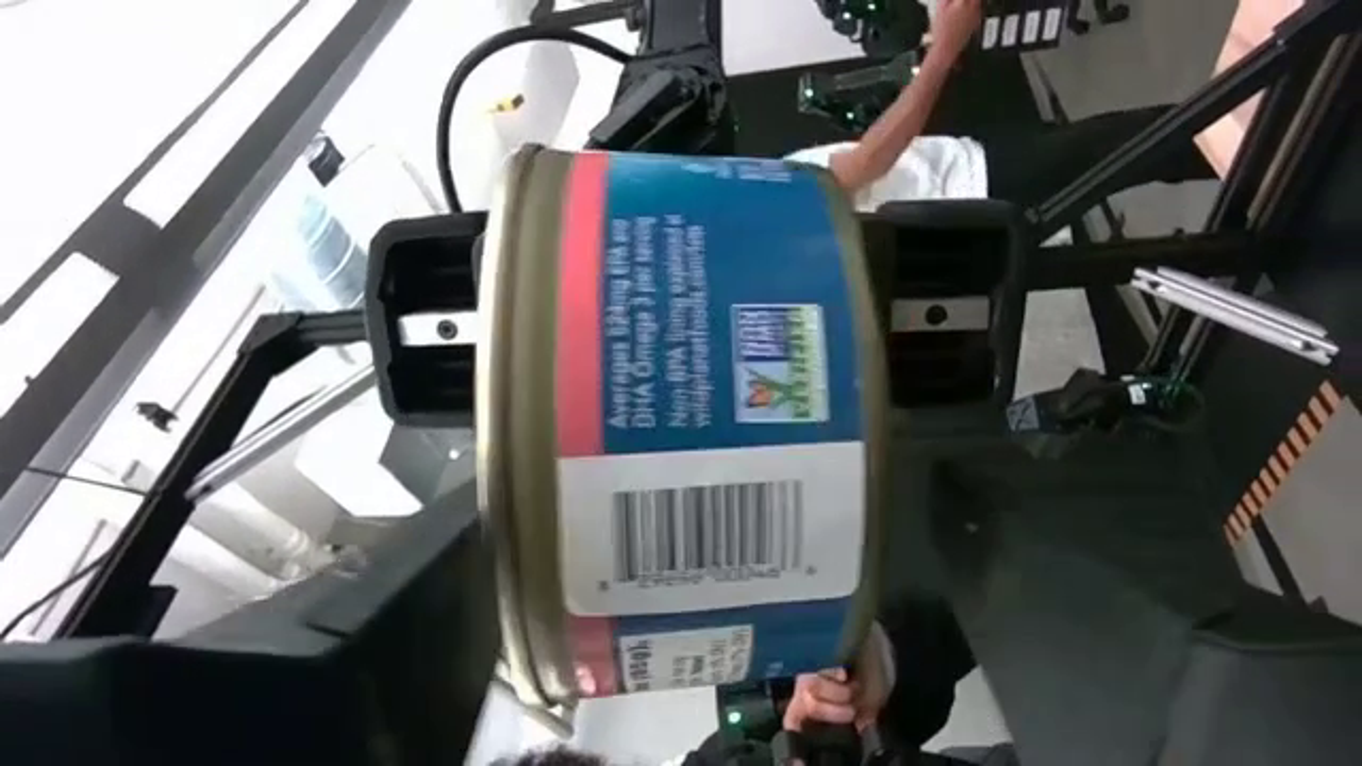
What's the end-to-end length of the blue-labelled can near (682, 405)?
~0.080 metres
